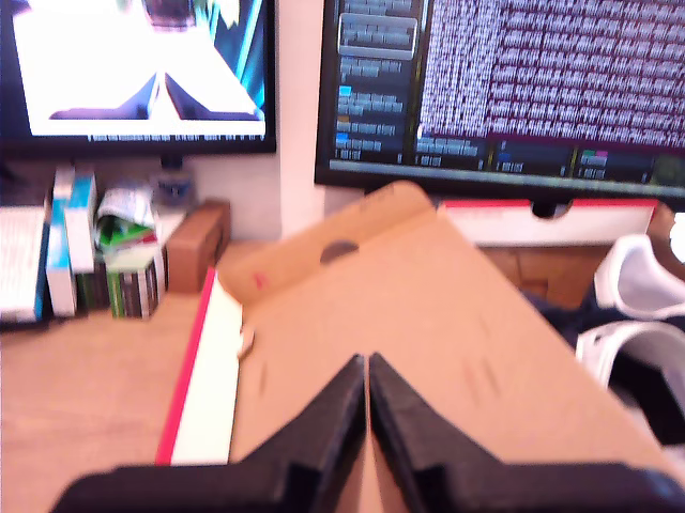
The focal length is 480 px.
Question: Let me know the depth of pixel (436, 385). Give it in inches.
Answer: Pixel (436, 385) sits 9.9 in from the camera.

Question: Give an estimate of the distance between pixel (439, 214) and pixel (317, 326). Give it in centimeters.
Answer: The segment joining pixel (439, 214) and pixel (317, 326) has a length of 15.1 cm.

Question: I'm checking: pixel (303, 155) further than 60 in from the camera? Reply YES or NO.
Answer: NO.

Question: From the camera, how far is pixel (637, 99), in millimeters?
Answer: The z-distance from the camera to pixel (637, 99) is 451 mm.

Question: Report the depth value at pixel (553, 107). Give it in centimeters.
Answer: Along the camera's viewing axis, pixel (553, 107) is 45.3 cm out.

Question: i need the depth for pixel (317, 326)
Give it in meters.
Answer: Pixel (317, 326) is at a depth of 0.363 m.

